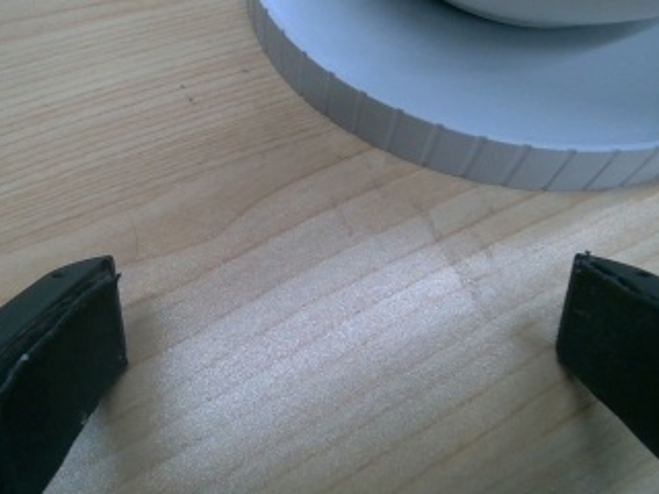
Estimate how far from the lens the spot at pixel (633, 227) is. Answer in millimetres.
Looks like 153 millimeters.
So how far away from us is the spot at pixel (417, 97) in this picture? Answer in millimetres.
About 148 millimeters from the camera.
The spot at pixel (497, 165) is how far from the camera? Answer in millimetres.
147 millimeters, roughly.
